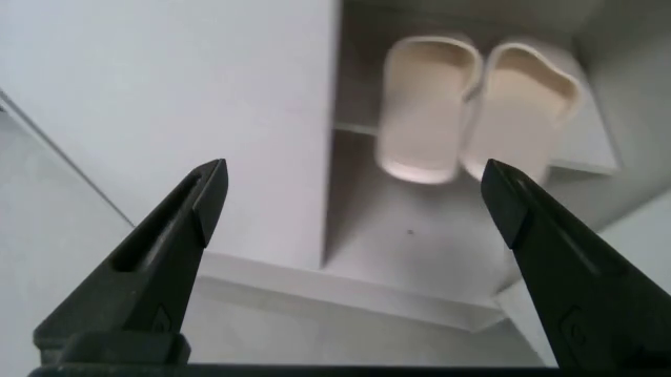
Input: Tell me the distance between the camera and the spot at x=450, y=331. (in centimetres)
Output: 60.5 centimeters.
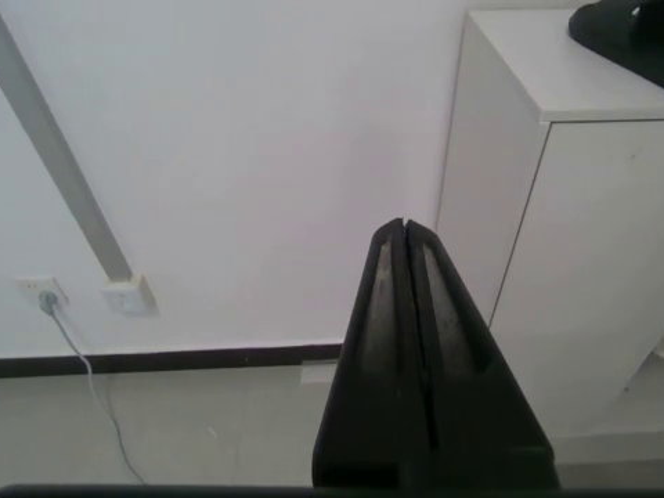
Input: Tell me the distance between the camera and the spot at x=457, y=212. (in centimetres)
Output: 68.5 centimeters.
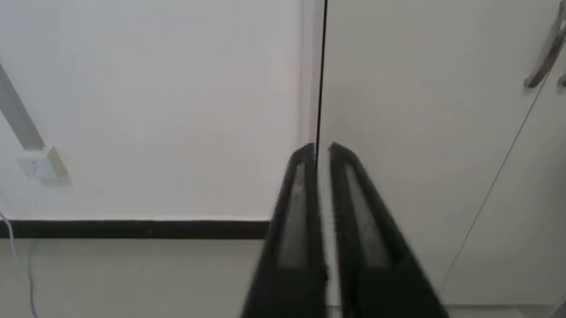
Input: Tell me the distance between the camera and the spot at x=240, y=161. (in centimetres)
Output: 88.9 centimeters.
